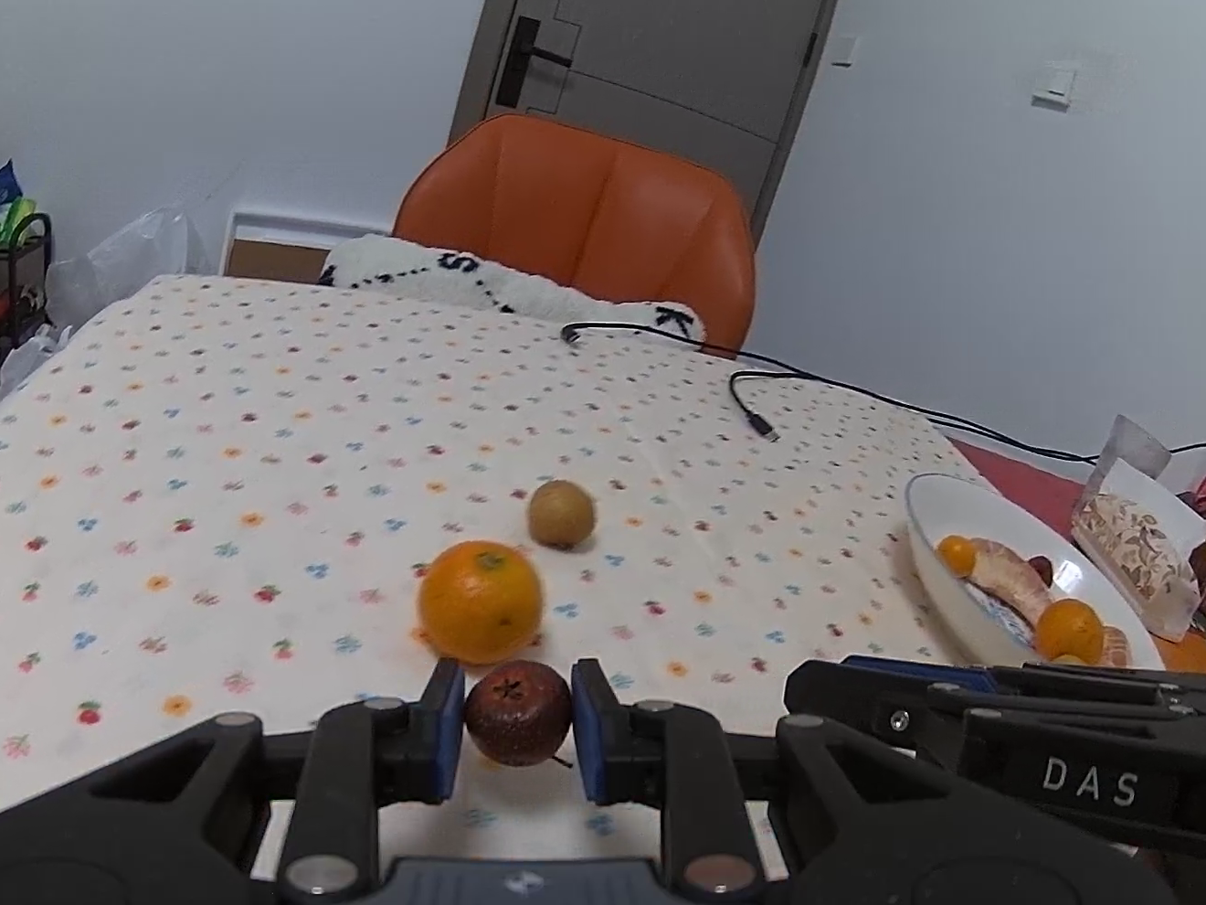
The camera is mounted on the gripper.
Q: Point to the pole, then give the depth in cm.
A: I can't tell, because I don't see any pole.
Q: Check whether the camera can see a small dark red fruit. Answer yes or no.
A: Yes
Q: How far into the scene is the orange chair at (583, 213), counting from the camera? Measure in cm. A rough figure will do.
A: The estimated depth of the orange chair at (583, 213) from the camera is 87cm.
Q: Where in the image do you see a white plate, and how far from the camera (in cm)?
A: (939, 580), 28cm
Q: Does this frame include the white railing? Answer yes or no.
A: No
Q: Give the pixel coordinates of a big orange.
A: (481, 602)
